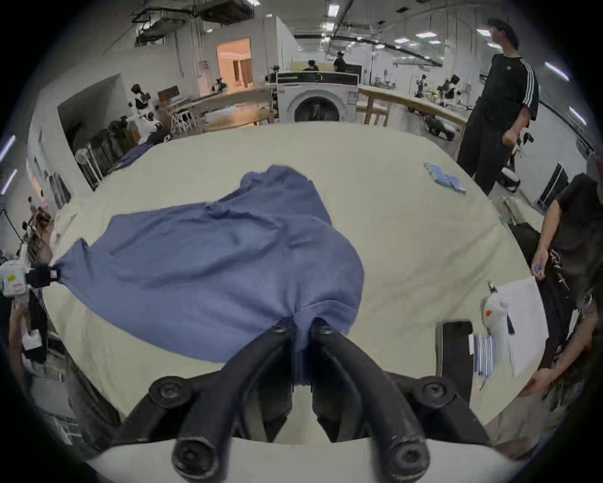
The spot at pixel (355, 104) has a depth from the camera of 103.2 cm.
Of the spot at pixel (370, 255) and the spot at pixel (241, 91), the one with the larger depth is the spot at pixel (241, 91).
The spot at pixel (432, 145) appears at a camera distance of 68.3 cm.
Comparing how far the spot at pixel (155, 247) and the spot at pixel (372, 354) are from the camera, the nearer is the spot at pixel (372, 354).
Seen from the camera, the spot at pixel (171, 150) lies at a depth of 67.2 cm.
